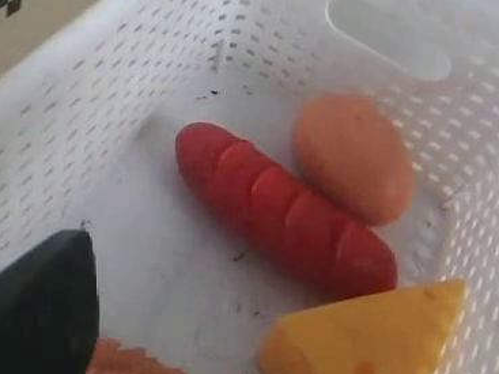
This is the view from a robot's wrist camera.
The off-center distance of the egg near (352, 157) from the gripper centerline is 21 mm right.
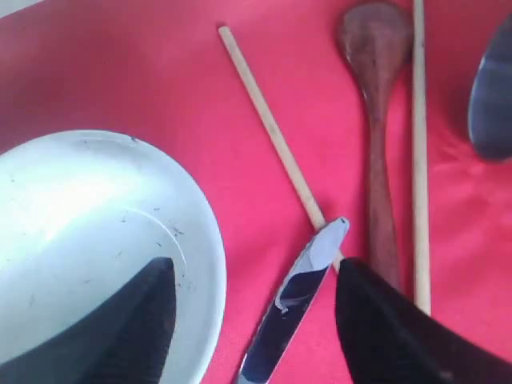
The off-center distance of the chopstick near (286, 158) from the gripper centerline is 17 mm right.
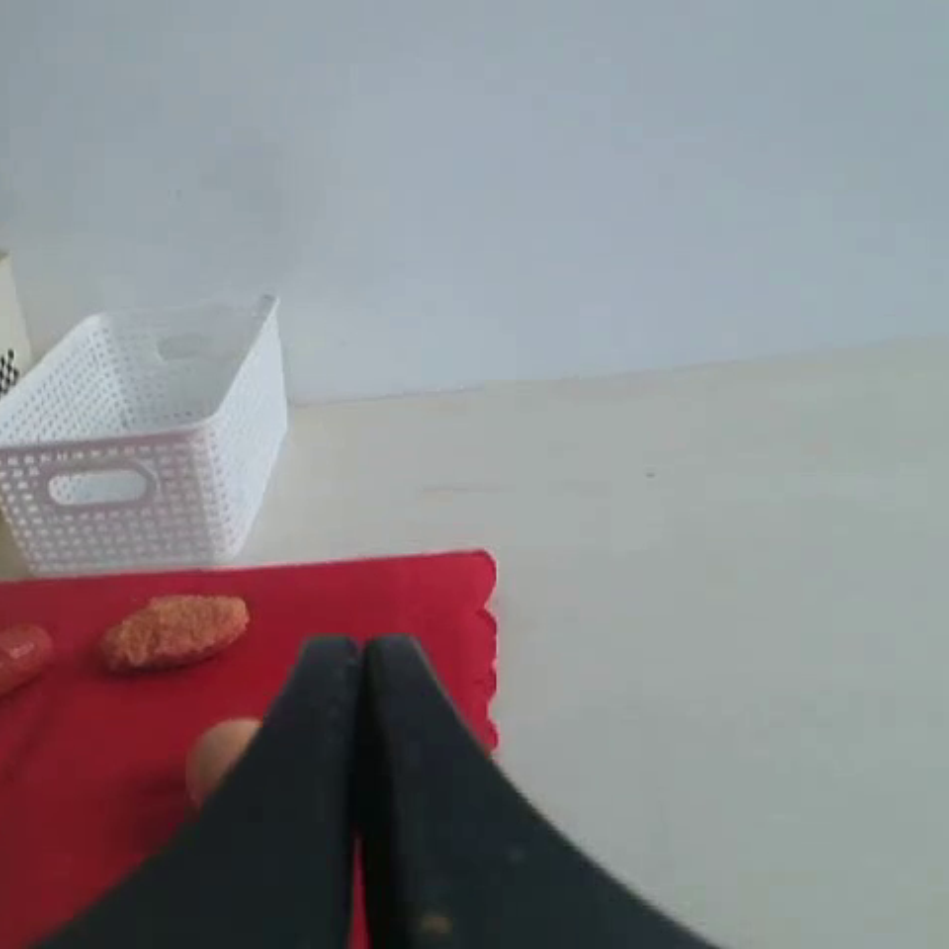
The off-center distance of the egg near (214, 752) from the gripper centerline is 51 mm left.
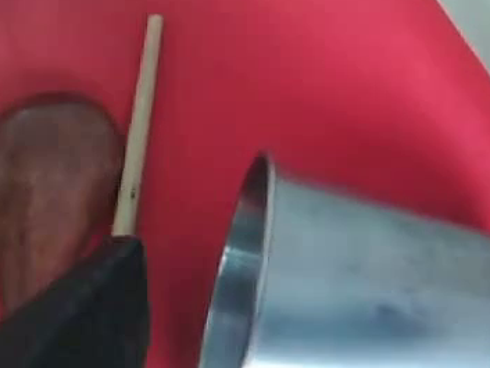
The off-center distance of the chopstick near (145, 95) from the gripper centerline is 56 mm left.
